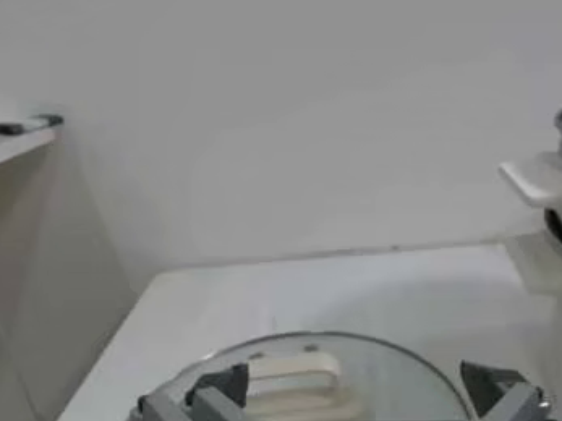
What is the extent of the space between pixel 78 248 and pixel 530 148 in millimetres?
621

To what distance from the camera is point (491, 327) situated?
0.52m

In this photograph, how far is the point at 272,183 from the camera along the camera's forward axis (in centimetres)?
70.6

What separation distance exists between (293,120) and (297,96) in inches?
1.18

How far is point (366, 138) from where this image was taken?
2.214 ft

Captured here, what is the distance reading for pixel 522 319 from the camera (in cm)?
52.1

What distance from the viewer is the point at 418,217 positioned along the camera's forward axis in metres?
0.70

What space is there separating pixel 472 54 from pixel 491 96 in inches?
2.25

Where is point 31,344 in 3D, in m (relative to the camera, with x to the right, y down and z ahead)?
(-0.373, 0.202, 0.819)

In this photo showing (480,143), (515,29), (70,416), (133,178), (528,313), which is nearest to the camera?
(70,416)

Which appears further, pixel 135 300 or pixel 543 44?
pixel 135 300

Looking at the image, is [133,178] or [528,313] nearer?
[528,313]

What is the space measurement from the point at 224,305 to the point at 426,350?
0.25 metres

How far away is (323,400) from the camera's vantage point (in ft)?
1.30

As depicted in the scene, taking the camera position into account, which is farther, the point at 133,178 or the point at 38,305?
the point at 38,305

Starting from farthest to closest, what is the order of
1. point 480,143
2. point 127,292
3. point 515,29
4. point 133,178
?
point 127,292 > point 133,178 > point 480,143 > point 515,29

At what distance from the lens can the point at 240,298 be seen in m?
0.65

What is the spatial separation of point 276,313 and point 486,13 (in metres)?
0.42

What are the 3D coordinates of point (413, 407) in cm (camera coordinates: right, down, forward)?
(11.0, 16.3, 42.2)

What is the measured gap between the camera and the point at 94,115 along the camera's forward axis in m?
0.69

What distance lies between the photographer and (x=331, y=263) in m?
0.71

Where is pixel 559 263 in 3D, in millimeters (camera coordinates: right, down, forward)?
(185, 35, 335)

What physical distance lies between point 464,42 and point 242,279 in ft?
1.31
